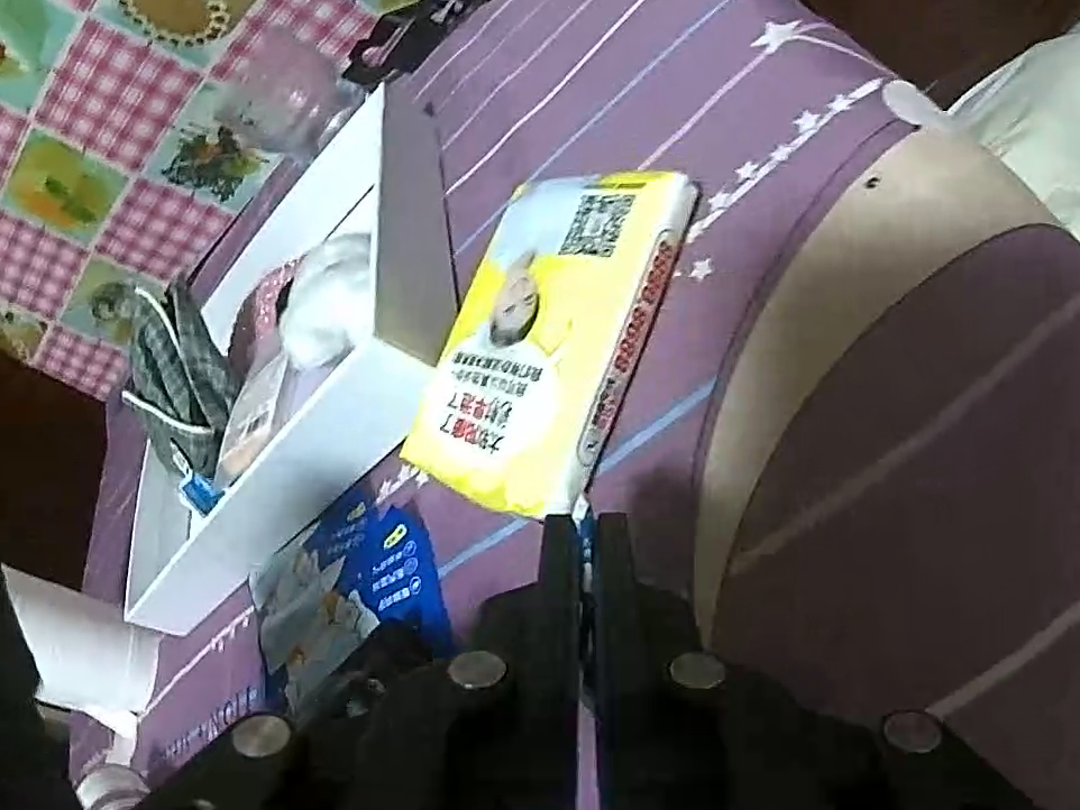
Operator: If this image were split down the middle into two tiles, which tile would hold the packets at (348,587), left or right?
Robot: left
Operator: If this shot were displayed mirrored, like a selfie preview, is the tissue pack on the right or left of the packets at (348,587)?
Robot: left
